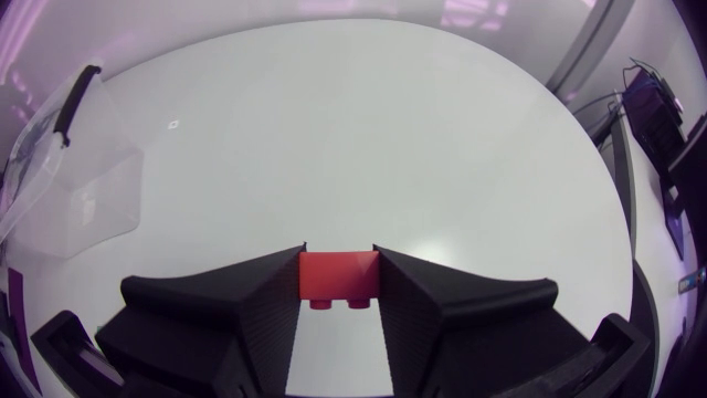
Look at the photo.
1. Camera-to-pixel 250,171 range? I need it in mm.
roughly 286 mm
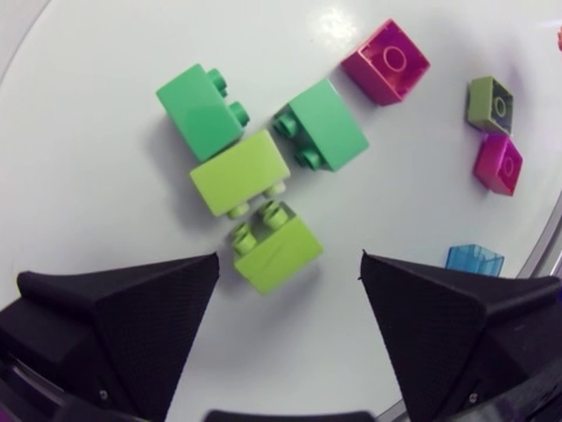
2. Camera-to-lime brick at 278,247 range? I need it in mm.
roughly 109 mm
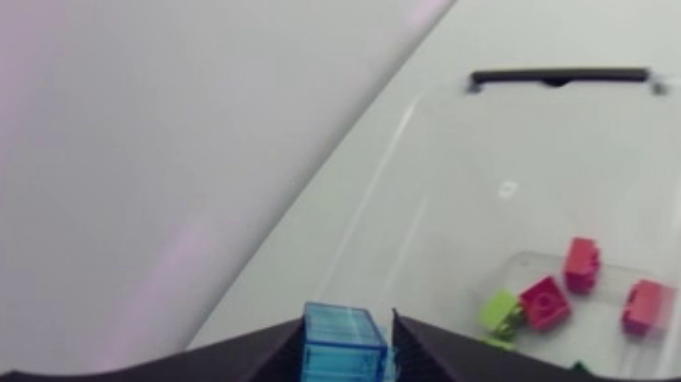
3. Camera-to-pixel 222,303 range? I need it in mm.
roughly 544 mm
